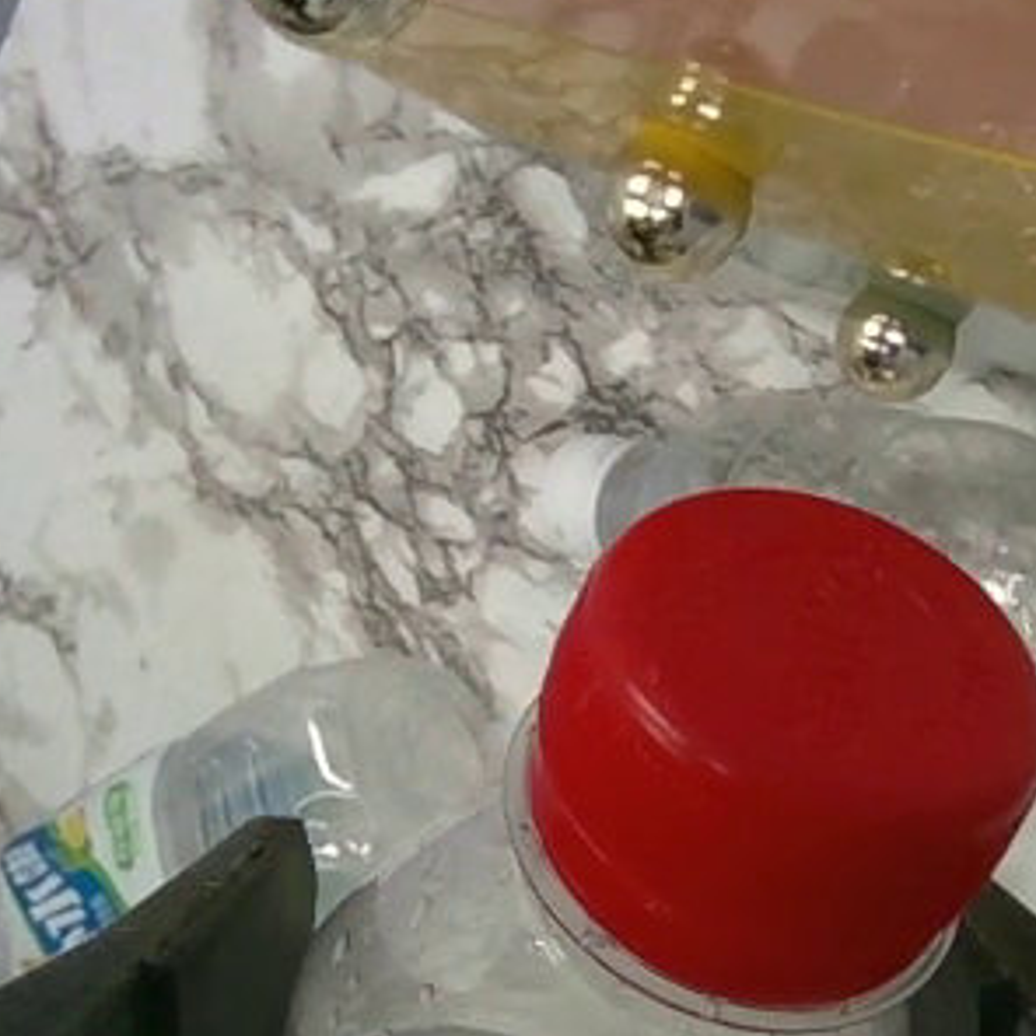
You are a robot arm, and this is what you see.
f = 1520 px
Query: Planning a pinch grasp on the red cap: how wide is it?
Result: 3.4 centimetres.
Query: Please compute the straight-line distance between the blue label at pixel (61, 890) and the red cap at pixel (792, 698).
Result: 35.7 centimetres.
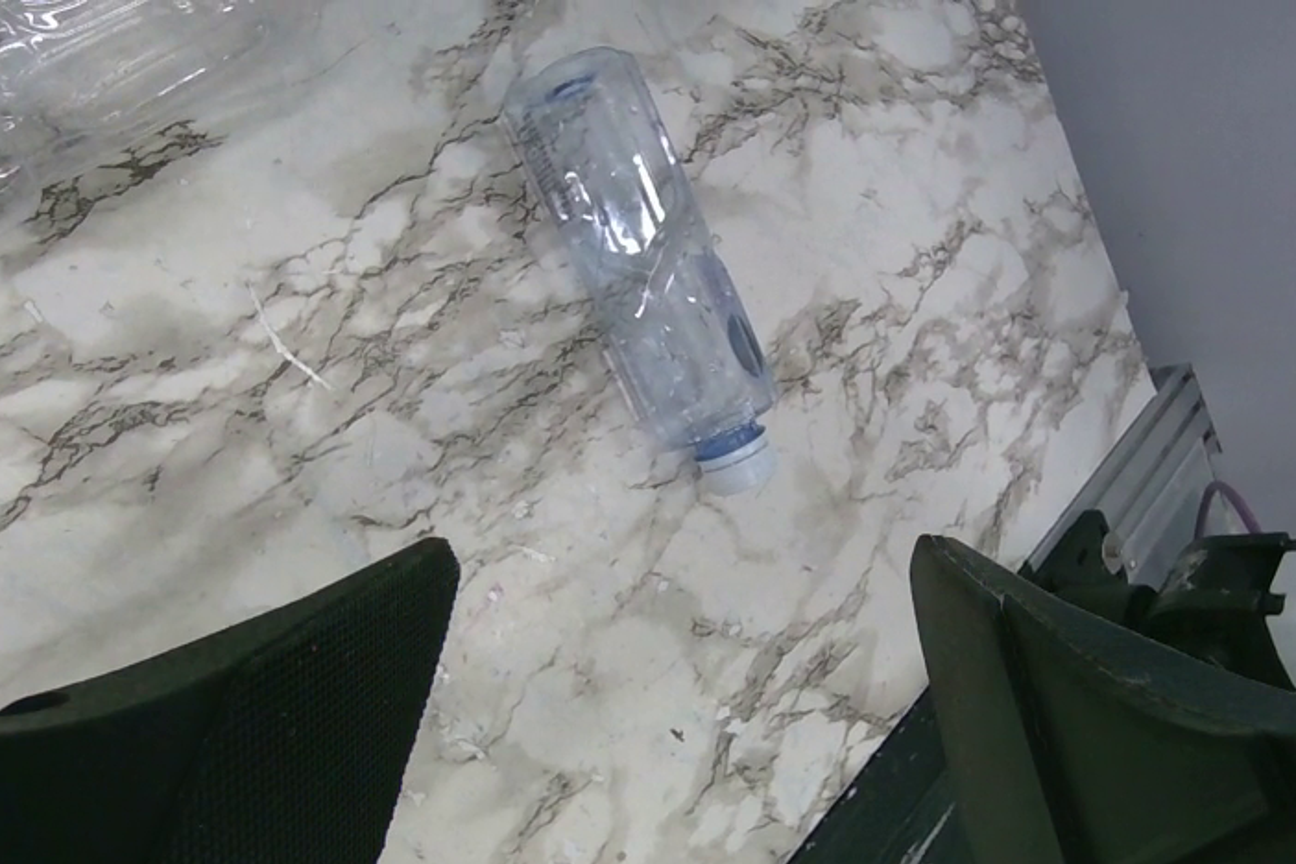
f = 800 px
Query: Planning a pinch grasp on the bottle at pixel (578, 115): how wide is it?
Result: 5.2 centimetres.
